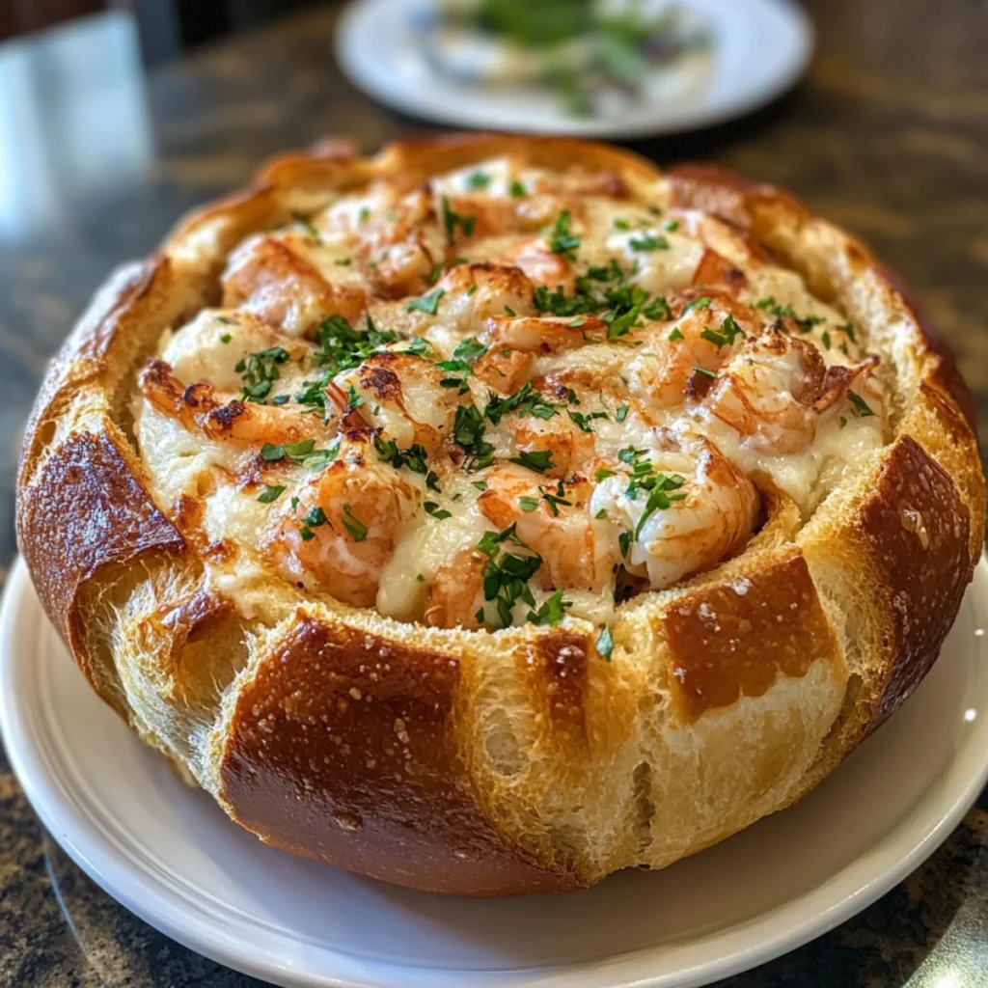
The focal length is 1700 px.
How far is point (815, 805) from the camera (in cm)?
39.4
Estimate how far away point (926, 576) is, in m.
0.39
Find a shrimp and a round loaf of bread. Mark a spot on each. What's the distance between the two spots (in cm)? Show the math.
Shrimp: at (221, 411), depth ≈ 40.2 cm
Round loaf of bread: at (501, 508), depth ≈ 37.7 cm
Difference in the image plane ≈ 7.0 cm
Depth difference = 40.2 - 37.7 = 2.5 cm
Distance = √(difference in the image plane² + depth difference²) = √(7.0² + 2.5²) = 7.4 cm
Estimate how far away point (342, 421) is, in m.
0.40
